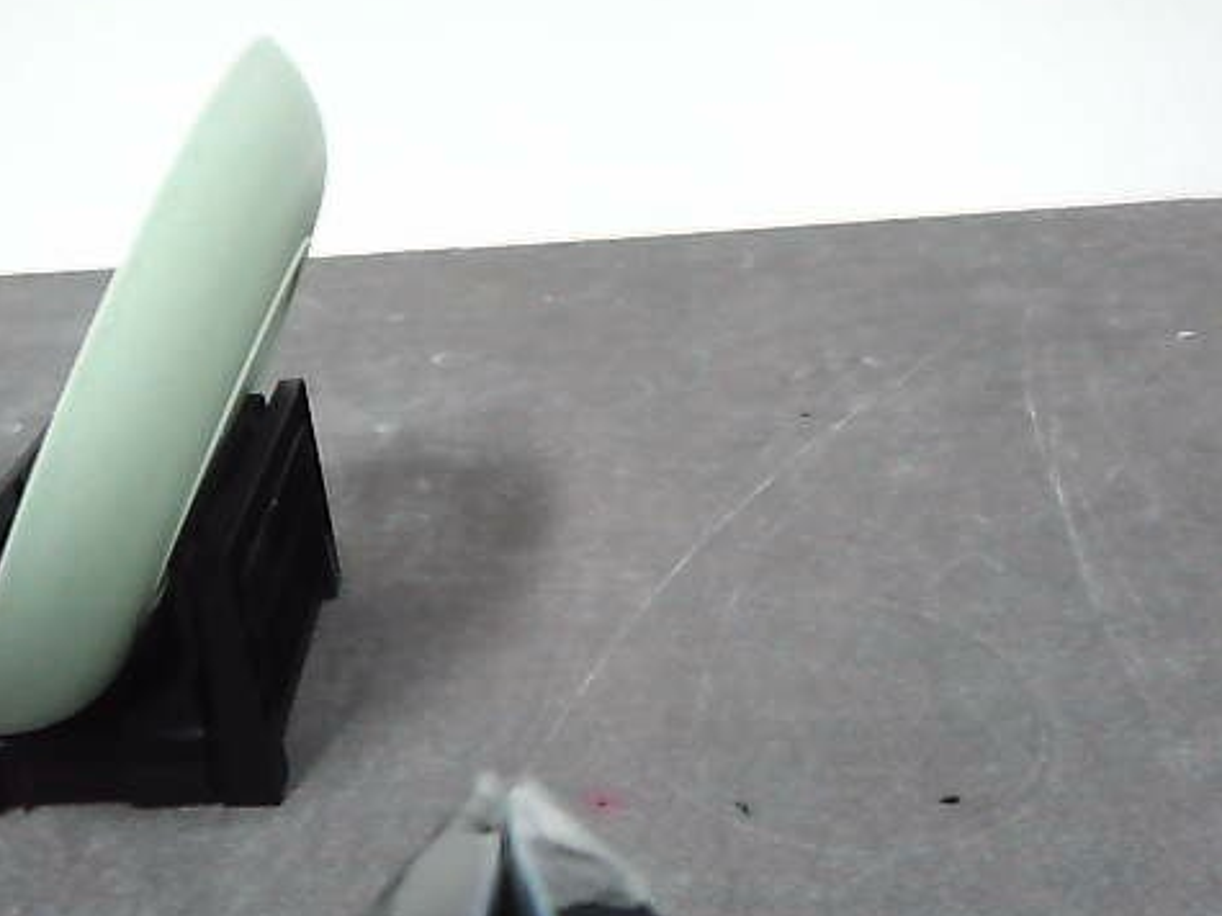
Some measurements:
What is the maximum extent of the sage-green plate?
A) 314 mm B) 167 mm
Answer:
B) 167 mm
